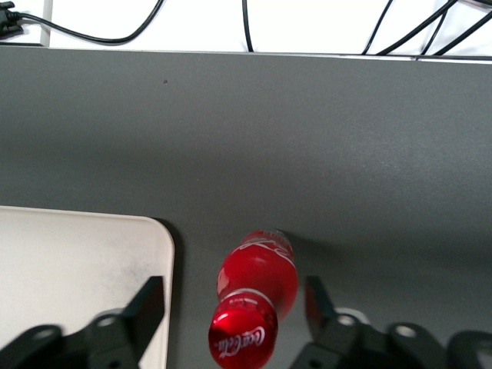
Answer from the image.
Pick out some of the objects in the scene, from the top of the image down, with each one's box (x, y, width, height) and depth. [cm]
- white plastic tray: [0, 206, 174, 163], 31.2 cm
- red Coca-Cola bottle: [208, 230, 90, 139], 14.9 cm

